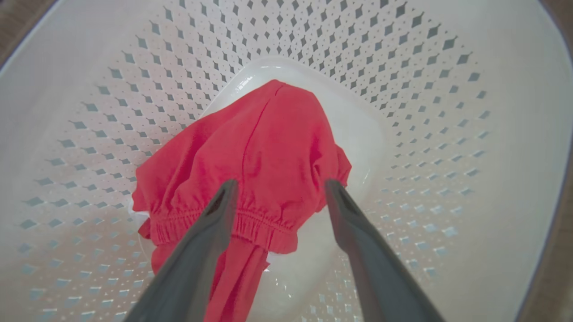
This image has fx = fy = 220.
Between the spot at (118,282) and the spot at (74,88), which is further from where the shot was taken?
Of the spot at (74,88) and the spot at (118,282), the one with the larger depth is the spot at (118,282).
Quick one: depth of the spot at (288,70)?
Looking through the camera, the spot at (288,70) is about 222 millimetres away.
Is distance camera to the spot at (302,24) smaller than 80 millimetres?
No.
